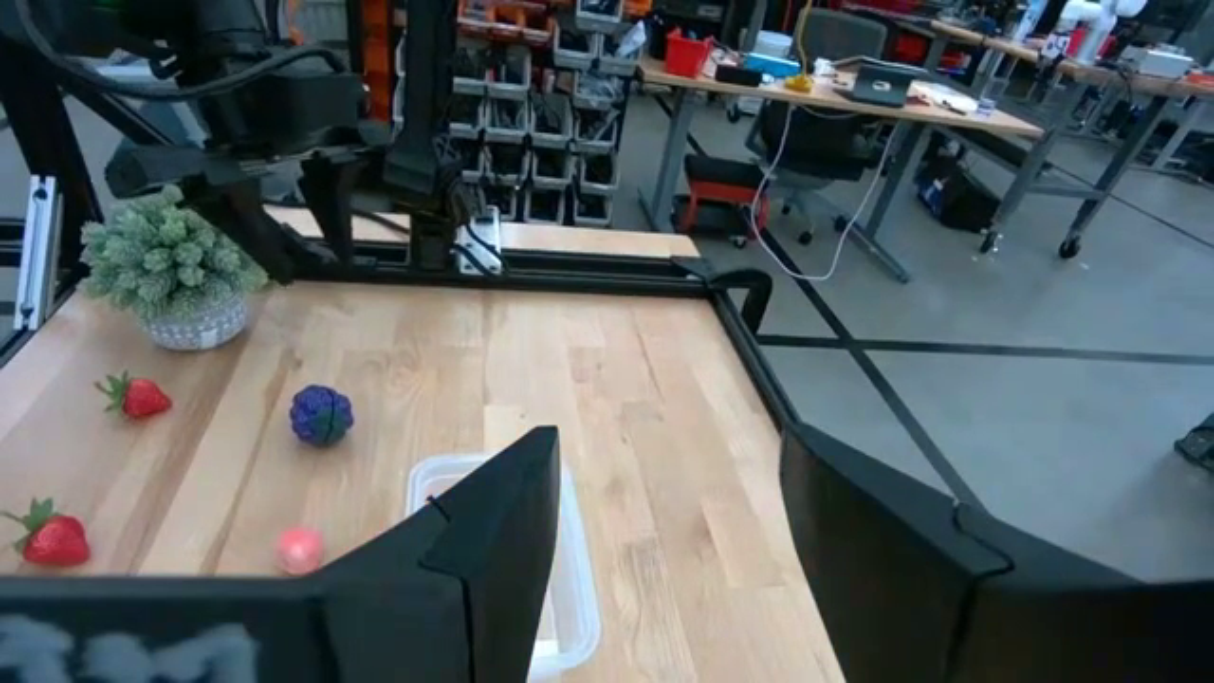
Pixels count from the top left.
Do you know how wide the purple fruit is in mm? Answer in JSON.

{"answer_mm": 50}

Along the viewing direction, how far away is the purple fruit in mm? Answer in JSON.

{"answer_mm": 510}

